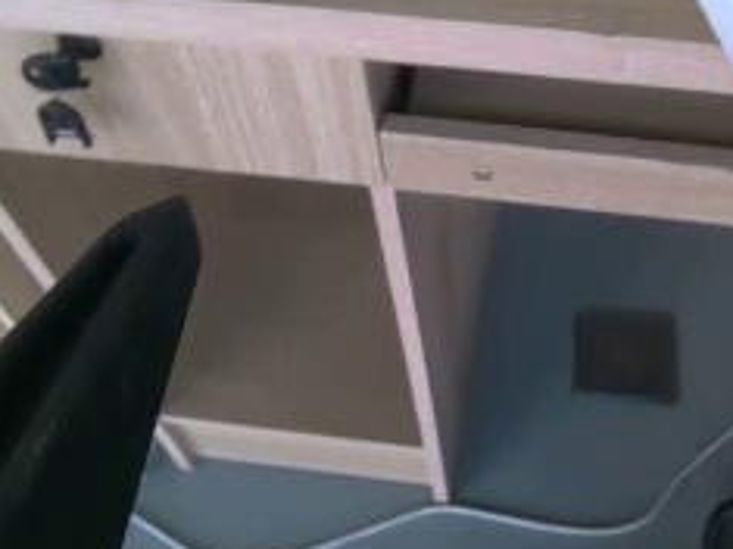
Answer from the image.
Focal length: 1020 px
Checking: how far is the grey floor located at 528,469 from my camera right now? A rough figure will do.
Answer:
Somewhere near 99 cm.
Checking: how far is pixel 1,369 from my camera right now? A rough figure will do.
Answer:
Somewhere near 10 cm.
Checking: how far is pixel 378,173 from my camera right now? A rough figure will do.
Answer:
Somewhere near 54 cm.
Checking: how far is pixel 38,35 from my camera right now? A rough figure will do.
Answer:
Somewhere near 50 cm.
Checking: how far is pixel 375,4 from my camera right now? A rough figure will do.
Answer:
Somewhere near 43 cm.
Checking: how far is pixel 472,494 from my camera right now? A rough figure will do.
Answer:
Somewhere near 98 cm.
